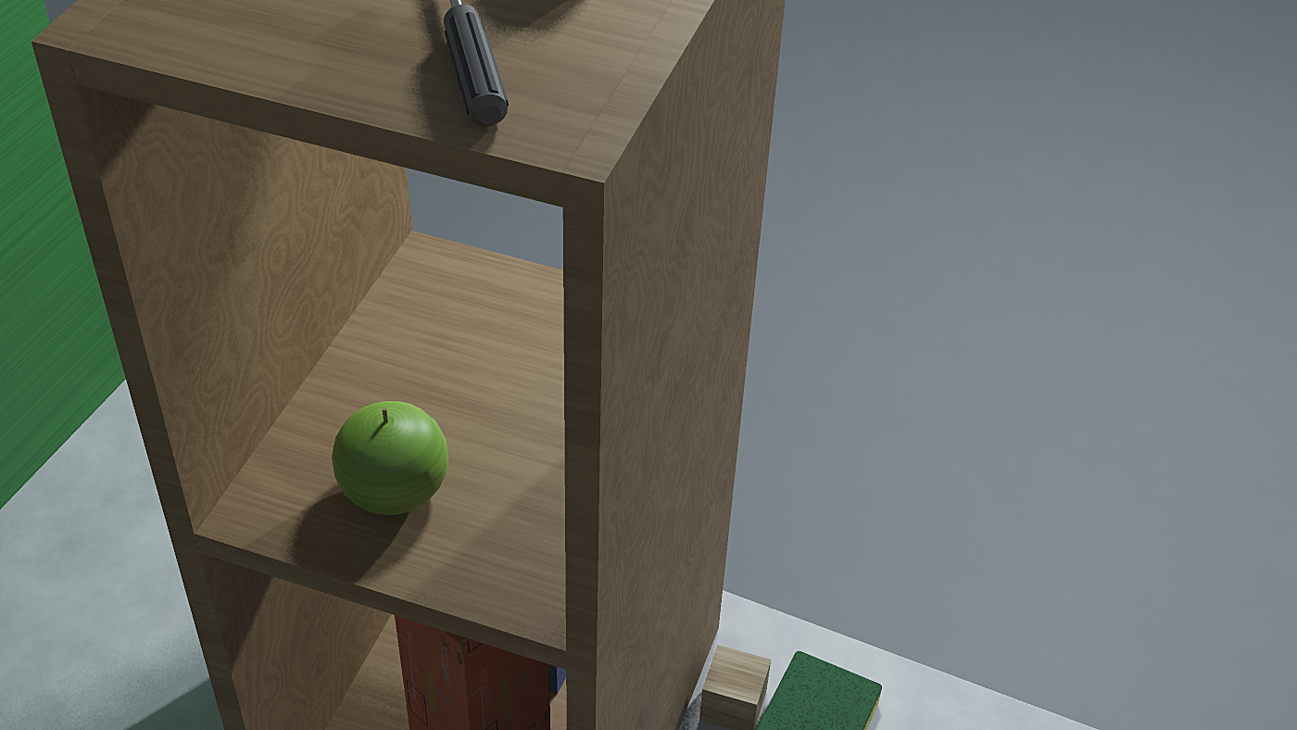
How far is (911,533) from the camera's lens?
95.49 inches

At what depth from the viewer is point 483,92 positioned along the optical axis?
0.63 m

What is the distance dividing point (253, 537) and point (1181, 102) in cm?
275.4

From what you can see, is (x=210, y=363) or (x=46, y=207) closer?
(x=210, y=363)

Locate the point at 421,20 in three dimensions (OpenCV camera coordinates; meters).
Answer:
(-0.097, -0.147, 0.690)

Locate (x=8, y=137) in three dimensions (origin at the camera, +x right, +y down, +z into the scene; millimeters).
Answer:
(-473, -168, 1192)

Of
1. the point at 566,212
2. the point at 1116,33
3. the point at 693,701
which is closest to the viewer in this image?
the point at 566,212

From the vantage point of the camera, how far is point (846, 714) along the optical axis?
1.18 m

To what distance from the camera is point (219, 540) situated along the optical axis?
2.907 feet

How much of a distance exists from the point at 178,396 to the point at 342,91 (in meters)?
0.25

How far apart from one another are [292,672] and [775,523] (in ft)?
4.66

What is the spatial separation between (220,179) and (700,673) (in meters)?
0.59

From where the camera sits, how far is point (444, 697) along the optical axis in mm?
1031

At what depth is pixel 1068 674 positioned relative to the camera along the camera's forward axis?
225.3 cm

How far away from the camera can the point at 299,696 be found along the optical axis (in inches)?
43.34

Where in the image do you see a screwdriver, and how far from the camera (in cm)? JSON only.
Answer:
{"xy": [474, 65], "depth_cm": 64.1}

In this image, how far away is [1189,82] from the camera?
328.9cm
